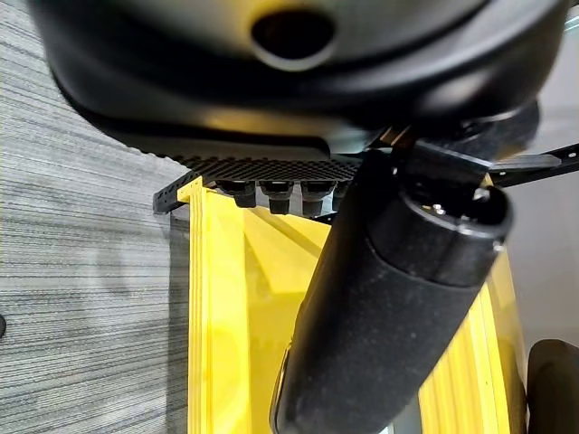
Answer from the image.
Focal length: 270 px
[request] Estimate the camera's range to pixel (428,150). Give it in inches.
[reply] About 2.2 in.
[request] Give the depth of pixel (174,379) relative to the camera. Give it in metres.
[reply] The camera is 0.611 m from pixel (174,379).
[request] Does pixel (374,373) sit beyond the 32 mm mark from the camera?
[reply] Yes
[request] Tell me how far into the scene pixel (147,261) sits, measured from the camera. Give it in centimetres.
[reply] Approximately 59.9 cm.
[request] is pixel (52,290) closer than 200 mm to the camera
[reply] No
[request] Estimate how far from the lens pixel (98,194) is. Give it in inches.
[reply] Around 21.6 in.
